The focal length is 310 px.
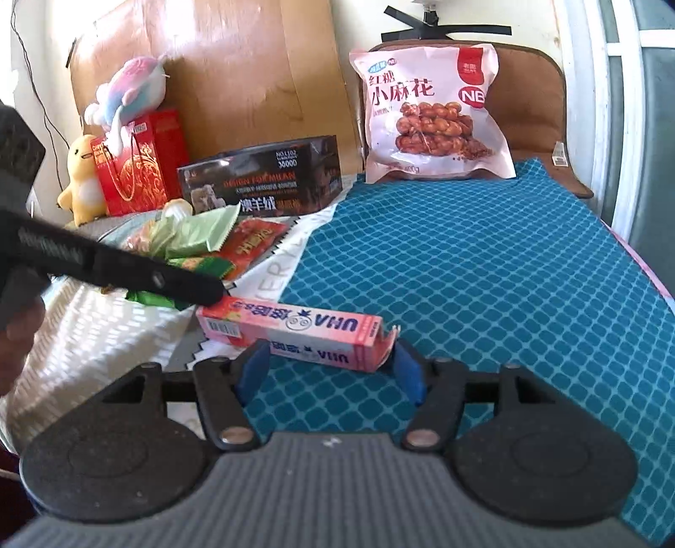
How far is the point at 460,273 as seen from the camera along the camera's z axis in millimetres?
208

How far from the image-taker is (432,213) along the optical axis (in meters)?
0.303

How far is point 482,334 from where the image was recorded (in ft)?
0.519

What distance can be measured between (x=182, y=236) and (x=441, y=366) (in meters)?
0.289

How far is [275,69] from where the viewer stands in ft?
1.541

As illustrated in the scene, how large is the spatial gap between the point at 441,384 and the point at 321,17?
55.7cm

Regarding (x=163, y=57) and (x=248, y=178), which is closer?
(x=248, y=178)

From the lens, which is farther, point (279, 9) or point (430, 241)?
point (279, 9)

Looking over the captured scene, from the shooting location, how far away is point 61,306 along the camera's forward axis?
0.845 feet

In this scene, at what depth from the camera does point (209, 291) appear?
0.497 ft

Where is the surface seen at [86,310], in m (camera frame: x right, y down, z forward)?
(-0.248, 0.042, 0.248)

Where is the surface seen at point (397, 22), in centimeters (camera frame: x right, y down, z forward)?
(11.5, -41.6, 39.8)

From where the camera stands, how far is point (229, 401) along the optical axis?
68mm

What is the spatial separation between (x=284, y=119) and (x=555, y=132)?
1.642 feet

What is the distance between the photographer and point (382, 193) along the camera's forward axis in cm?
35.9

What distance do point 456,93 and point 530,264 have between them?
0.937 ft

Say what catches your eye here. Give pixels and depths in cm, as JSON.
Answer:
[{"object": "brown cushion", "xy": [531, 105], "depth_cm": 39.9}, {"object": "box", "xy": [291, 331], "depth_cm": 14.2}, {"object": "red gift bag", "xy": [139, 160], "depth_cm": 51.2}, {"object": "big pink snack bag", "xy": [434, 113], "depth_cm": 36.5}]

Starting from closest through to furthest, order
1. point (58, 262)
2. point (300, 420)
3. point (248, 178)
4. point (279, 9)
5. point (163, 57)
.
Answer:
1. point (58, 262)
2. point (300, 420)
3. point (248, 178)
4. point (279, 9)
5. point (163, 57)
